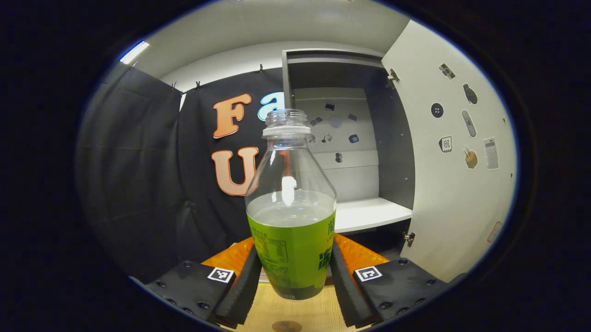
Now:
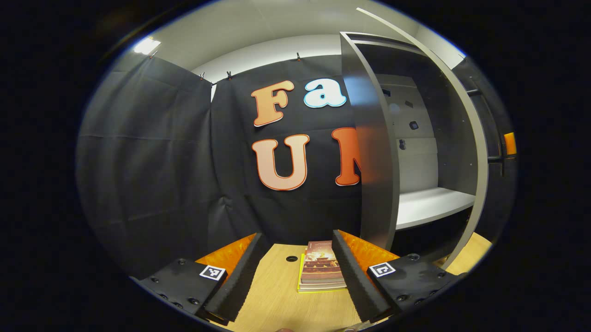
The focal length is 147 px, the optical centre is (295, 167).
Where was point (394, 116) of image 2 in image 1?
[332, 130]
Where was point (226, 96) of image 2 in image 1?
[192, 106]
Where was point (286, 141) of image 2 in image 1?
[239, 152]
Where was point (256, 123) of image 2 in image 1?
[215, 135]
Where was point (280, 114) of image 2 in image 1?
[235, 127]
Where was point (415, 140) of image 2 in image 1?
[354, 153]
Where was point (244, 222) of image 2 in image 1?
[207, 223]
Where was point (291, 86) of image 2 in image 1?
[248, 100]
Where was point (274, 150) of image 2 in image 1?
[229, 160]
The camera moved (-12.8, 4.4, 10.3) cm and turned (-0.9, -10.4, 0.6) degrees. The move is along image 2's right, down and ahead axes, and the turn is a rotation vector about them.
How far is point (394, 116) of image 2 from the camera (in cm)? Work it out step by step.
In image 1: (332, 130)
Lens distortion: too large to triangulate
Estimated depth ≈ 48.0 cm
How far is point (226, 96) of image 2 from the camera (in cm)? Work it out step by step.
In image 1: (192, 106)
Lens distortion: too large to triangulate
Estimated depth ≈ 82.5 cm
